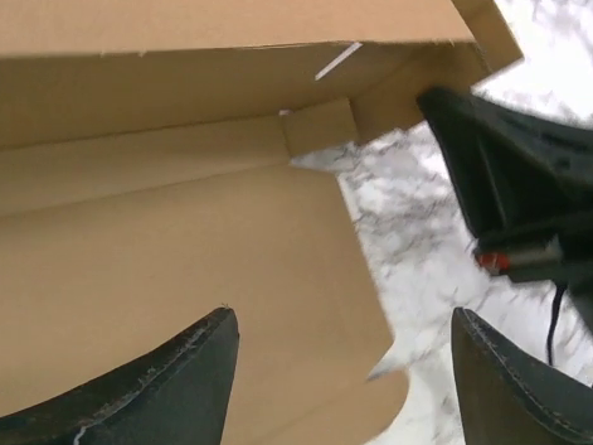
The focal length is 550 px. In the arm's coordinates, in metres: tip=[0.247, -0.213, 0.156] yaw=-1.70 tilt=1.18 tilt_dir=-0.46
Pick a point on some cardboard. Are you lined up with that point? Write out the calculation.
Cardboard: at (83, 92)
Going straight down, the gripper lands at: (165, 337)
Error right in the image ≈ -0.057 m
Error up in the image ≈ 0.076 m
Image right, in the arm's axes = (cos(yaw), sin(yaw)) = (cos(-1.70), sin(-1.70)) = (-0.129, -0.992)
Image up, in the arm's axes = (-sin(yaw), cos(yaw)) = (0.992, -0.129)
Move = error right × image right + error up × image up = -0.057 × (-0.129, -0.992) + 0.076 × (0.992, -0.129) = (0.083, 0.047) m
New position = tip + move = (0.247, -0.213) + (0.083, 0.047) = (0.330, -0.166) m
Distance to move = √(0.083² + 0.047²) = 0.095 m
Lined up (within 0.02 m)? 0.095 ≥ 0.02, so no
